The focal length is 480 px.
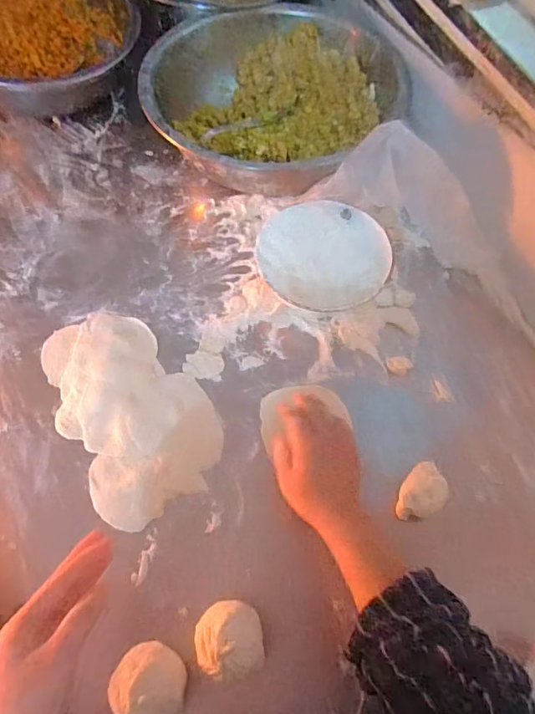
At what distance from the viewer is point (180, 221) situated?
72.5cm

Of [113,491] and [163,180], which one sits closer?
[113,491]

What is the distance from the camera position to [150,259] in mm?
689

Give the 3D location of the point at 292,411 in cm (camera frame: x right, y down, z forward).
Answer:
(2.7, 5.9, 51.6)

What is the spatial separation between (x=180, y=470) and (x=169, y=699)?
0.214 meters

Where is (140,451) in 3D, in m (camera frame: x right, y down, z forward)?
(-0.146, 0.108, 0.550)

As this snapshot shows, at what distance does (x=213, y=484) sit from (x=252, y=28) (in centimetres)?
74.0

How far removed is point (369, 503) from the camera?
53.7cm

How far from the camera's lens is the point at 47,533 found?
1.703 feet

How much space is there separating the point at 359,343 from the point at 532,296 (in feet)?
0.761

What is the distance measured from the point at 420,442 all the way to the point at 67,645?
414 mm

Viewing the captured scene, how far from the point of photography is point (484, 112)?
615 mm

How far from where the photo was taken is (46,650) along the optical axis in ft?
1.053

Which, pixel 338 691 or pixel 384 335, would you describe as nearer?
pixel 338 691

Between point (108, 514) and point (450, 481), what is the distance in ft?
1.265

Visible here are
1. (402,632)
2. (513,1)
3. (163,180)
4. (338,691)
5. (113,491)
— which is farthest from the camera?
(163,180)

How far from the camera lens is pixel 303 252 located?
0.657 metres

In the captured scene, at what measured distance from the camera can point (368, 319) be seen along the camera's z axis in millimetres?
641

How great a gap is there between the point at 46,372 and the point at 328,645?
1.476 ft

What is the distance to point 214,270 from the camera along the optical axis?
0.684m

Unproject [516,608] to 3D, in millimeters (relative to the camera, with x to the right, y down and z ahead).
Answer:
(255, 258, 490)

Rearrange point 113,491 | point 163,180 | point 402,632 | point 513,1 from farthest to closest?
point 163,180, point 513,1, point 113,491, point 402,632

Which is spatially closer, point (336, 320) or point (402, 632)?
point (402, 632)
